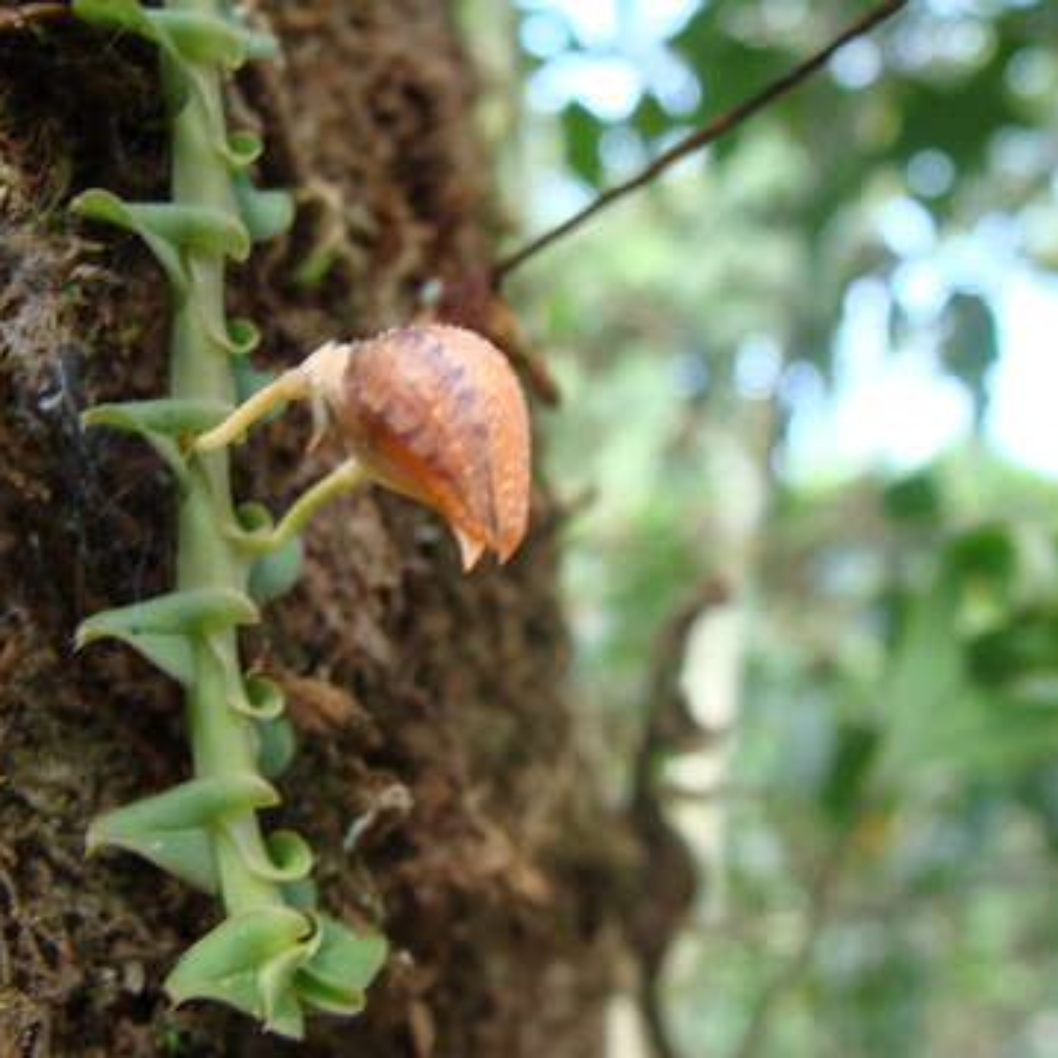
- what's the real distance the green leaf @ (183,806) to pixel (218,548)
(Unit: cm)
- 1.5cm
- Pixel (160,824) and pixel (51,207): distance, in cm?
- 3.7cm
- What's the camera depth reading for the green leaf @ (183,806), in cm?
- 10.3cm
- How far does the camera sit from pixel (51,277), in cm?
- 11.0cm
- What is the distance between the camera and pixel (51,207), in cm?
- 11.2cm
- How far from the camera would you say pixel (218,548) is, in cm?
- 10.9cm
